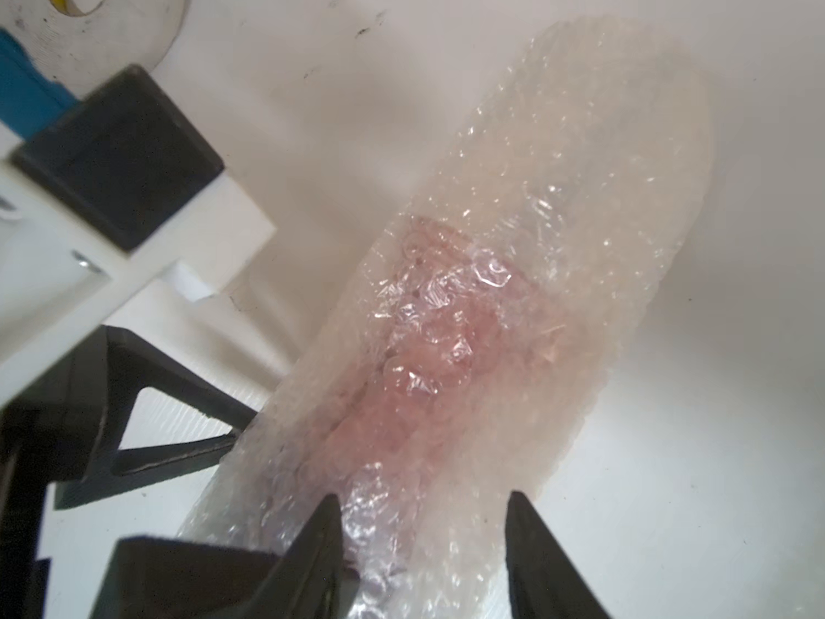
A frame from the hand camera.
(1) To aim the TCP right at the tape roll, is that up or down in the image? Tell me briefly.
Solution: That's a move up.
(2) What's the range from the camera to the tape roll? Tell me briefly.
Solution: 23.3 centimetres.
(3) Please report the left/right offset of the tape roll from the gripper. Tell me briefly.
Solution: Around 21.4 centimetres to the left.
